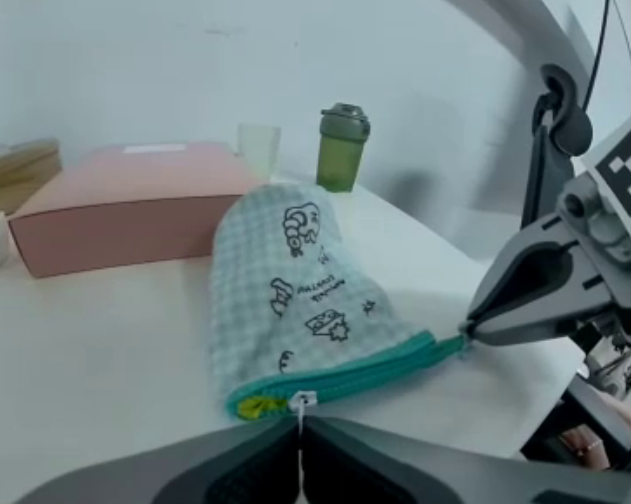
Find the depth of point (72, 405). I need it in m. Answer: 0.090 meters
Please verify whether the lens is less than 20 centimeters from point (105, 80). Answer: No
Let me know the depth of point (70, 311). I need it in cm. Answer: 14.2 centimeters
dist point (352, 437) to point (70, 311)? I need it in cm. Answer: 20.3 centimeters
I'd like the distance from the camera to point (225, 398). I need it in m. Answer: 0.110 meters
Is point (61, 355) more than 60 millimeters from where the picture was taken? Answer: Yes
